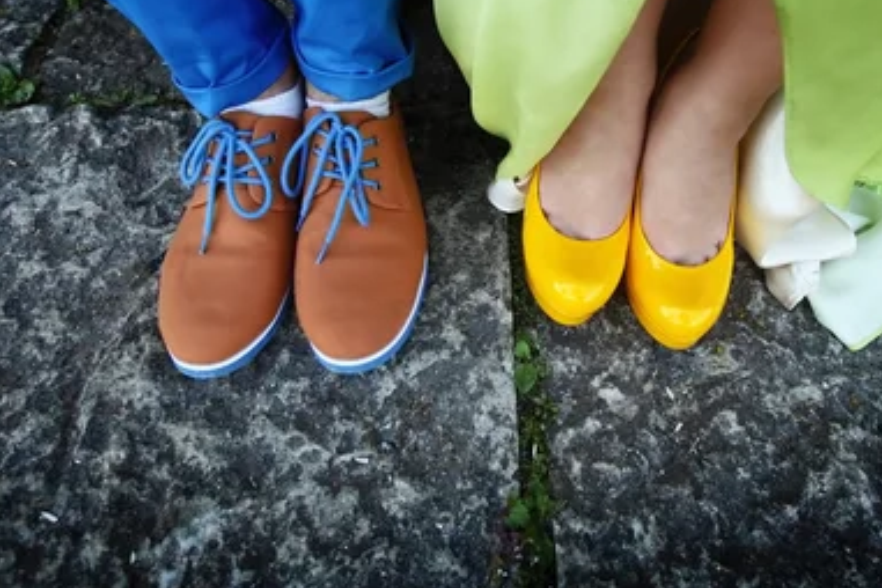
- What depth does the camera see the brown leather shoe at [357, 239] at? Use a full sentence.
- Relative to the camera, the brown leather shoe at [357, 239] sits at a depth of 69.5 centimeters.
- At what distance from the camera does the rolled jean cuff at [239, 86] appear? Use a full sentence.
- The rolled jean cuff at [239, 86] lies at roughly 69.7 centimeters from the camera.
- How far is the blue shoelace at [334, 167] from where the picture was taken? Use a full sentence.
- The distance from the camera to the blue shoelace at [334, 167] comes out to 71.1 centimeters.
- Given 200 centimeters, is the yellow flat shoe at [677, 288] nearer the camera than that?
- yes
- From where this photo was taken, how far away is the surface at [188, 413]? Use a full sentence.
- The surface at [188, 413] sits 66.5 centimeters from the camera.
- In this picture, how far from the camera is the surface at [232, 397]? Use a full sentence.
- Along the camera's viewing axis, the surface at [232, 397] is 67.2 centimeters out.
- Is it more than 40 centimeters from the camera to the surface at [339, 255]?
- yes
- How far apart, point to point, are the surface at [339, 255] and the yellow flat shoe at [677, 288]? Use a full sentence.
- Going straight from the surface at [339, 255] to the yellow flat shoe at [677, 288] covers 25.6 centimeters.
